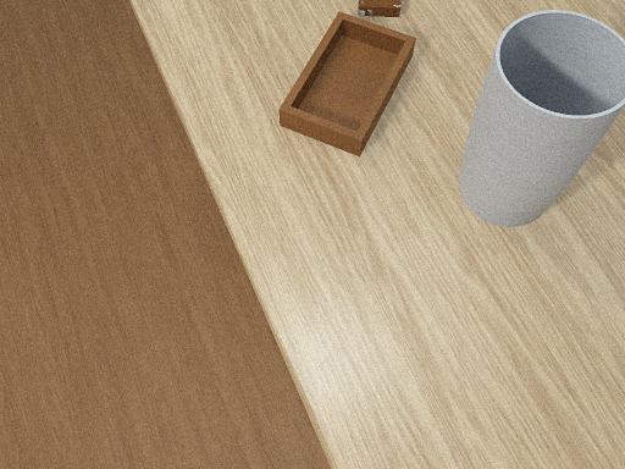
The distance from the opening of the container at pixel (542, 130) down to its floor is 149 mm.
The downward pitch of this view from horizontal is 63 degrees.
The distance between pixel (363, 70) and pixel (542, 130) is 238 mm.
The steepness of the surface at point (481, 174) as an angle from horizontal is 87 degrees.
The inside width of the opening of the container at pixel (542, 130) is 87 mm.
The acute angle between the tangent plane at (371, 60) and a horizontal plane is 0 degrees.
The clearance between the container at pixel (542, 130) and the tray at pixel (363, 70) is 82 mm.
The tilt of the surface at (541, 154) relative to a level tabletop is 89 degrees.
